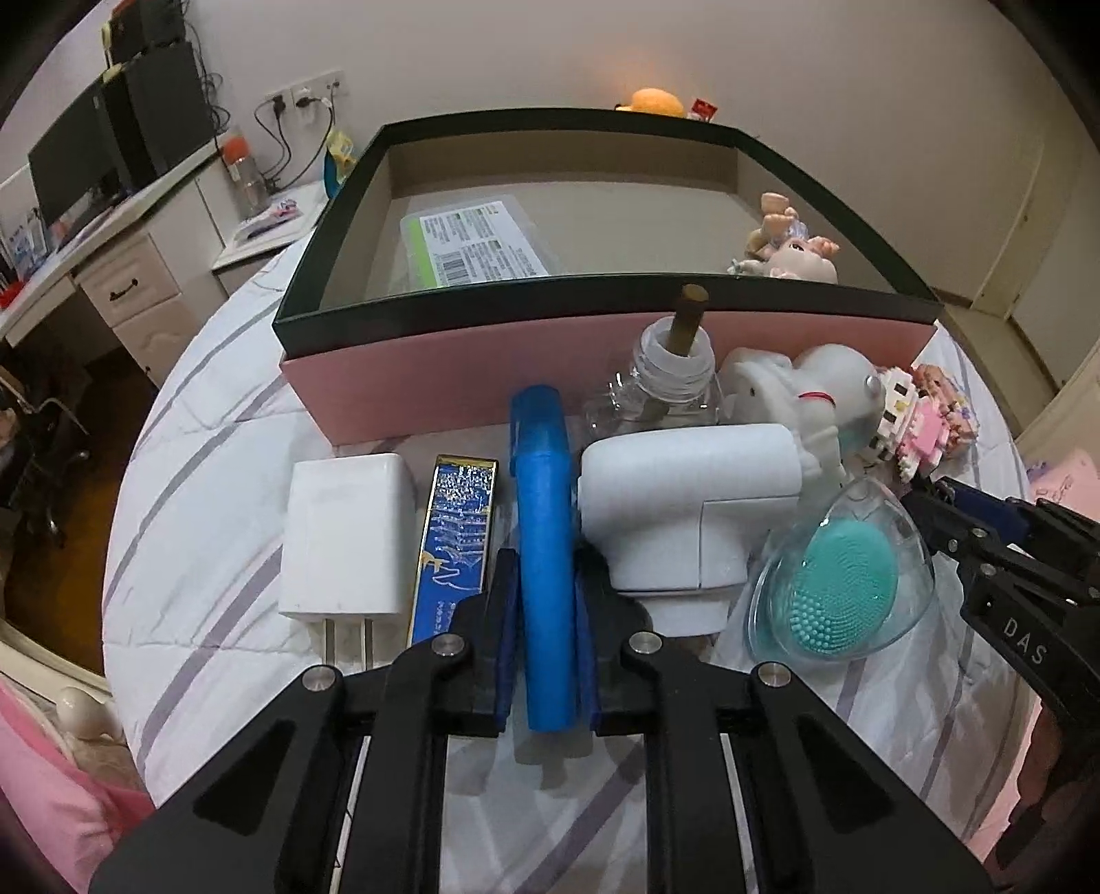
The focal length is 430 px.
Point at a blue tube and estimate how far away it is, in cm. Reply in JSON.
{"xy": [540, 467], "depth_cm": 11.3}
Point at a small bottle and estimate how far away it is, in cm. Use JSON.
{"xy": [670, 383], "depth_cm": 10.8}
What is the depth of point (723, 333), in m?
0.124
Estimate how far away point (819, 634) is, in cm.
9.1
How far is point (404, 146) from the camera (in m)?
0.232
